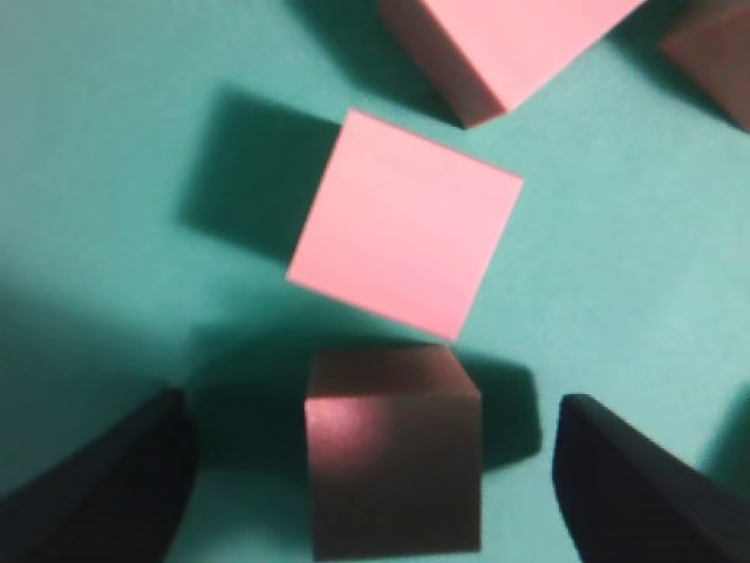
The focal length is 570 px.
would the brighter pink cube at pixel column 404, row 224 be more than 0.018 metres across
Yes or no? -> Yes.
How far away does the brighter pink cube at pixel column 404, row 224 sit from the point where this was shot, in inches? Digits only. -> 3.7
